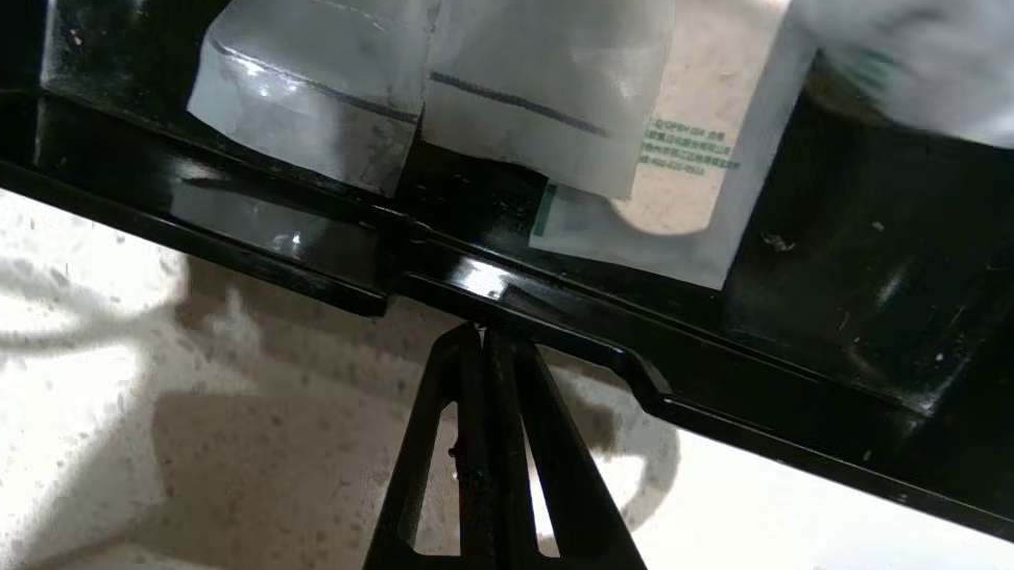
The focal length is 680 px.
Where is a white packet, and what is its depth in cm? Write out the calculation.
Location: (530, 88)
Opposite edges: (430, 45), (653, 99)
Size in the image = sqrt((653 - 430)^2 + (99 - 45)^2) = 229 px
Actual size: about 4.5 cm
Depth = focal length * actual size / size in the image = 680 * 4.5 / 229 = 13.4 cm
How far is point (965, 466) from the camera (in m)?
0.142
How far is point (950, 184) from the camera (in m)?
0.137
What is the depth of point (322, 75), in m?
0.137
